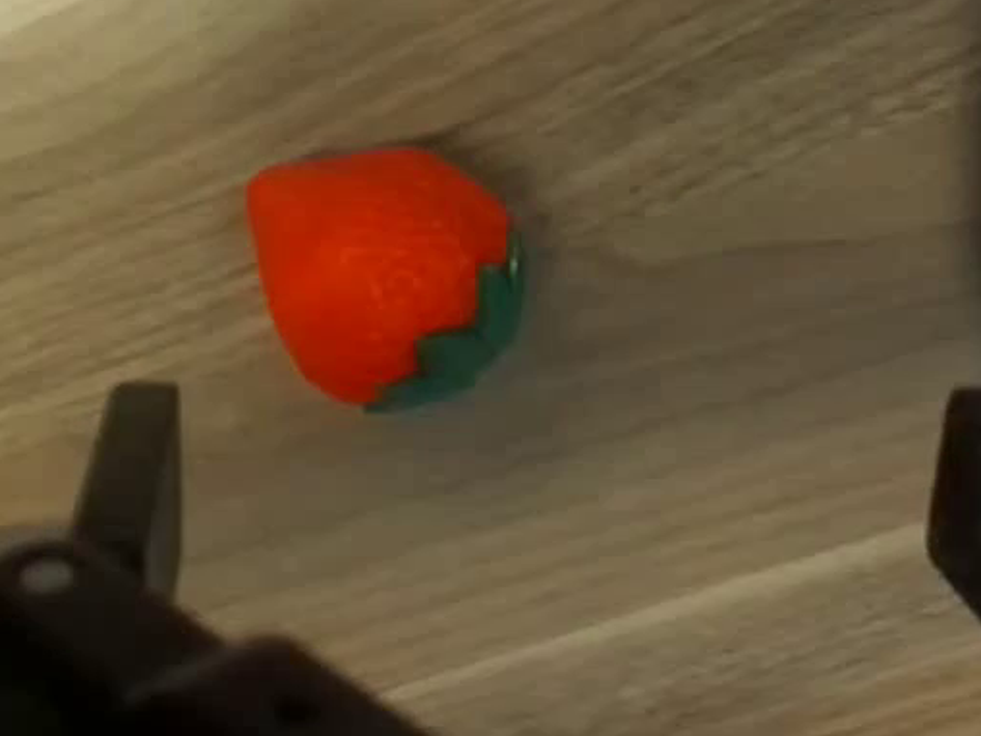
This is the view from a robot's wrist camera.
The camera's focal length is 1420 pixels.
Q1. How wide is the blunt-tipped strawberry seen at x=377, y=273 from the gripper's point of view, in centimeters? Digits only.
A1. 4.2

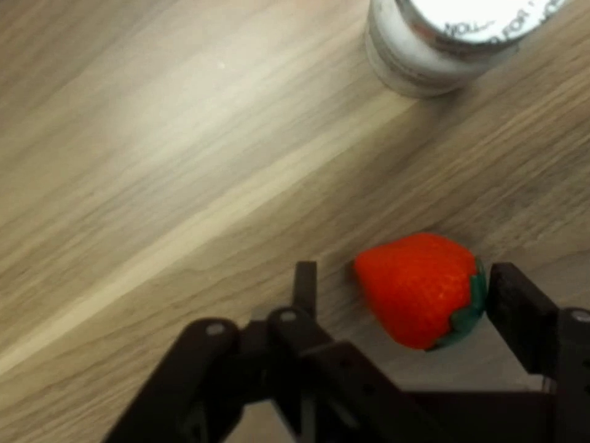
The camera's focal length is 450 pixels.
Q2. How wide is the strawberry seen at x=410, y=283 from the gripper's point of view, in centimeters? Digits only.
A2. 4.3

